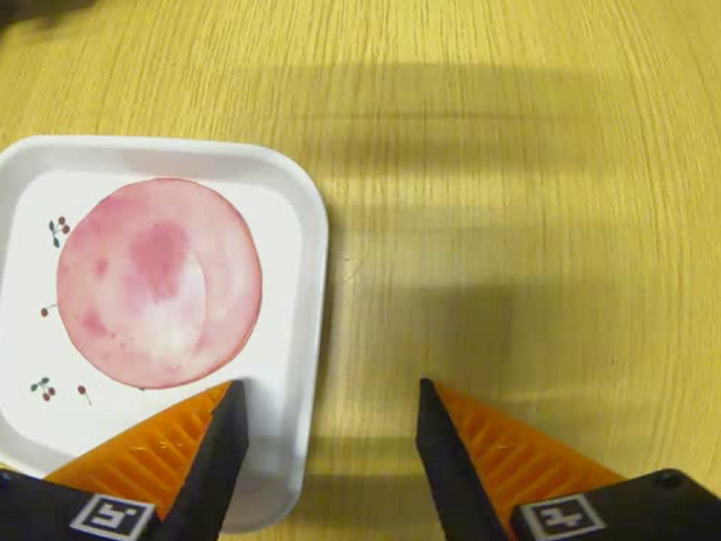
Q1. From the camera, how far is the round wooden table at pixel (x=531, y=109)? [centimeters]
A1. Roughly 16.1 centimeters.

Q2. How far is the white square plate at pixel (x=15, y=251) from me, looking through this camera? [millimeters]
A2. It's about 154 millimeters away.

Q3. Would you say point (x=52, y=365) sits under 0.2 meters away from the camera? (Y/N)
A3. Y

